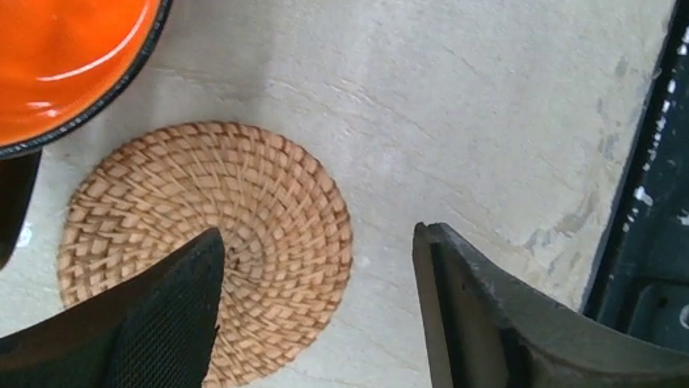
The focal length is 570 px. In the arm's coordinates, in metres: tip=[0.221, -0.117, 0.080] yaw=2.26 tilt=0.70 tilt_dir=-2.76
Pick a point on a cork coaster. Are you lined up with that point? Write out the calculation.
Cork coaster: at (197, 177)
Going straight down, the gripper lands at: (292, 181)
Offset right in the image ≈ -0.034 m
Offset up in the image ≈ 0.002 m
Image right, in the arm's axes = (cos(yaw), sin(yaw)) = (cos(2.26), sin(2.26)) = (-0.636, 0.772)
Image up, in the arm's axes = (-sin(yaw), cos(yaw)) = (-0.772, -0.636)
Move = offset right * image right + offset up * image up = -0.034 * (-0.636, 0.772) + 0.002 * (-0.772, -0.636) = (0.020, -0.028) m
New position = tip + move = (0.221, -0.117) + (0.020, -0.028) = (0.241, -0.145) m
Length of the move = sqrt(0.020^2 + (-0.028)^2) = 0.034 m
Lined up (within 0.02 m)? 0.034 >= 0.02, so no
